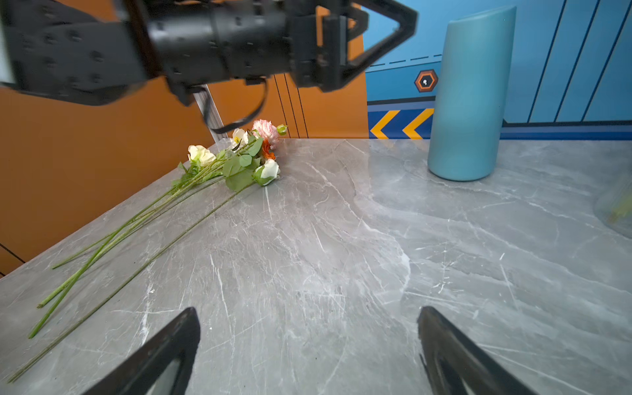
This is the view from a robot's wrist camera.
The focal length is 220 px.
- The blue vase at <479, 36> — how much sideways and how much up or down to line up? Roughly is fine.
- It needs 8 inches to the right and 5 inches up.
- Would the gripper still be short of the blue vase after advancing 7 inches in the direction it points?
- yep
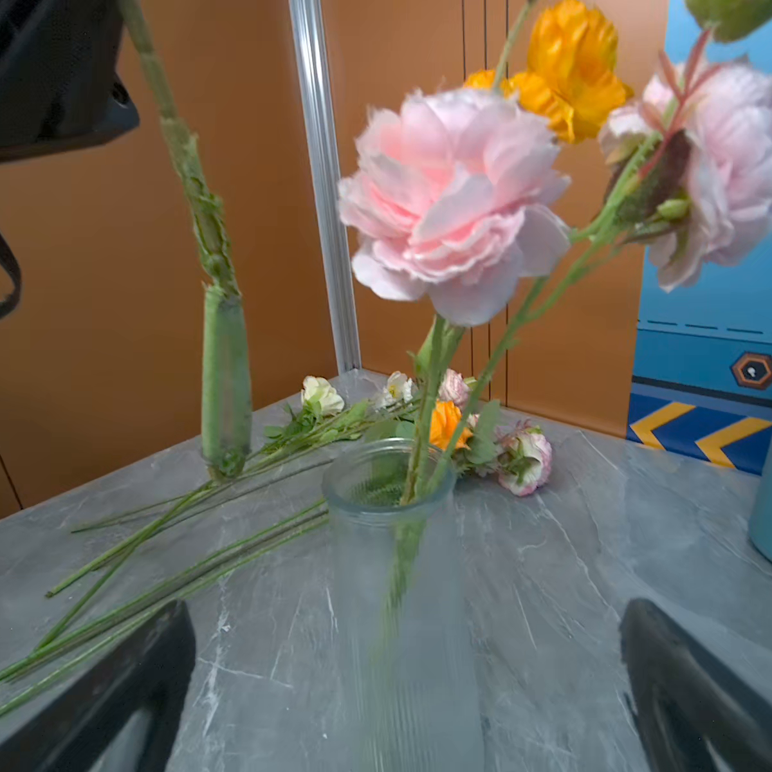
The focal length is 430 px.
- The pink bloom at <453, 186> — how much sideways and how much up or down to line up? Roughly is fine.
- It needs 1 inch to the right and 3 inches up.
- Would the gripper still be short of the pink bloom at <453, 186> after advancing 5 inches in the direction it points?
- nope
